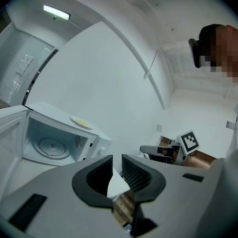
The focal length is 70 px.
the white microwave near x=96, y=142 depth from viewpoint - 35.7 cm.
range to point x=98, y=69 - 61.5 cm.
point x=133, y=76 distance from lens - 91.4 cm.
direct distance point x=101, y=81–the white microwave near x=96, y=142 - 60.9 cm.
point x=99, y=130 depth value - 50.6 cm.
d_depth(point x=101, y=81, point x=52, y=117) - 46.3 cm.
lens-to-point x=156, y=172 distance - 5.3 cm.
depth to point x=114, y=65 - 70.0 cm.
